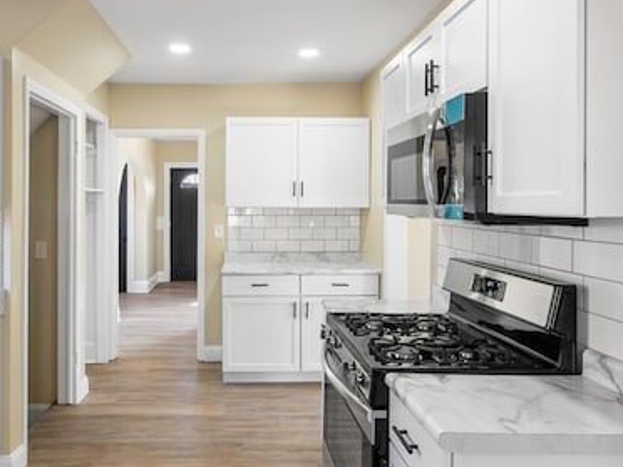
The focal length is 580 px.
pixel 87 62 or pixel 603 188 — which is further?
pixel 87 62

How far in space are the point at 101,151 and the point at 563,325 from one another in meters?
3.85

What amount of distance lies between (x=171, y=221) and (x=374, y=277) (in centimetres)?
574

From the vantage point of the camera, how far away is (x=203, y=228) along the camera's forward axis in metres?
4.92

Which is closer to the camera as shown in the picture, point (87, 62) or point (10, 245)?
point (10, 245)

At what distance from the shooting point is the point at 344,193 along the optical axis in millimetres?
4728

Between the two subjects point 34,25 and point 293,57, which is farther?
point 293,57

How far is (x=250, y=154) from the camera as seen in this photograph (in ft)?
15.2

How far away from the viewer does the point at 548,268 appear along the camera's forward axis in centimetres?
207

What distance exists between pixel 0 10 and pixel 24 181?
86 centimetres

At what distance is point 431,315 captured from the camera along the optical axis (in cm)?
268

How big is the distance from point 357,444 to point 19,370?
1907 millimetres

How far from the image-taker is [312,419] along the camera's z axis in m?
3.80

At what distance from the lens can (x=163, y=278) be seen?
9.41 metres

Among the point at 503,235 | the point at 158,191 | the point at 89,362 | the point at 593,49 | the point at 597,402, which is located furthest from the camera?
the point at 158,191

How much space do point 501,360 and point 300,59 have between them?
282 cm

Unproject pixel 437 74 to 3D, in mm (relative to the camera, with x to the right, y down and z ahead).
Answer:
(459, -588, 2159)

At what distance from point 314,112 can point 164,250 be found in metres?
5.26

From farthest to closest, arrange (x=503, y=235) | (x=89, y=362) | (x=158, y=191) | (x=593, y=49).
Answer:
(x=158, y=191)
(x=89, y=362)
(x=503, y=235)
(x=593, y=49)

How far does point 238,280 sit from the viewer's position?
14.4ft

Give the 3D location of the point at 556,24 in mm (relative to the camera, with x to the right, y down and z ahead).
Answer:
(579, -501, 1422)

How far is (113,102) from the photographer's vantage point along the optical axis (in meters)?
4.85

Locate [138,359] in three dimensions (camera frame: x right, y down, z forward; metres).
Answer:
(-1.52, 1.09, 4.99)
